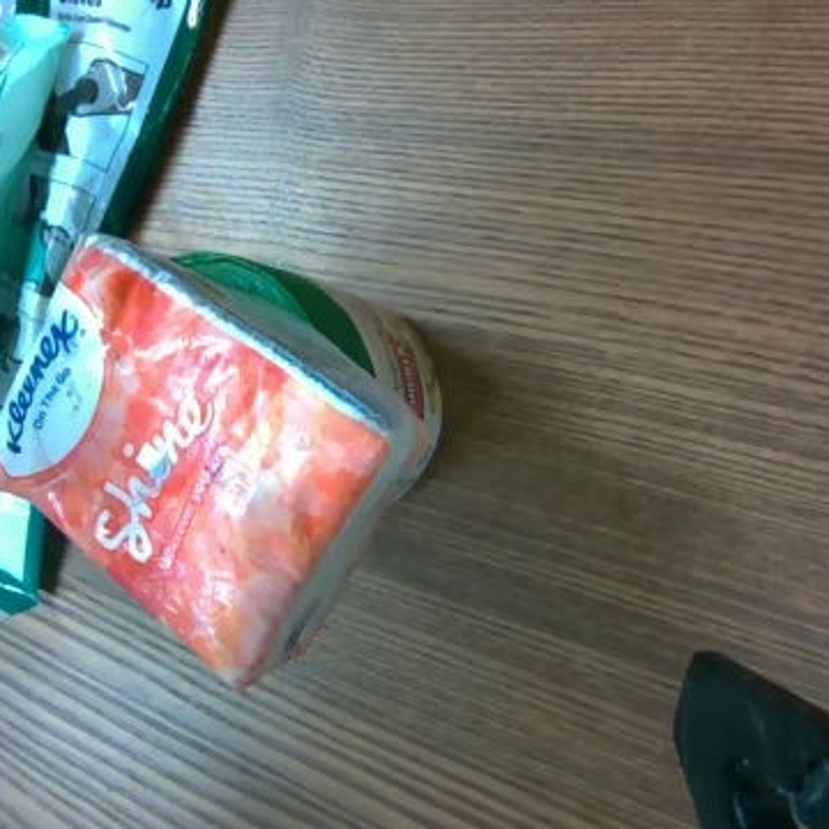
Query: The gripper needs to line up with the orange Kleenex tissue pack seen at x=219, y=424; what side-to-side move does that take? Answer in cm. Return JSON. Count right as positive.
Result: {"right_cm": -1.6}
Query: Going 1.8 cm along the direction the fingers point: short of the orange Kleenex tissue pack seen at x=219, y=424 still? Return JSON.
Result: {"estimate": true}
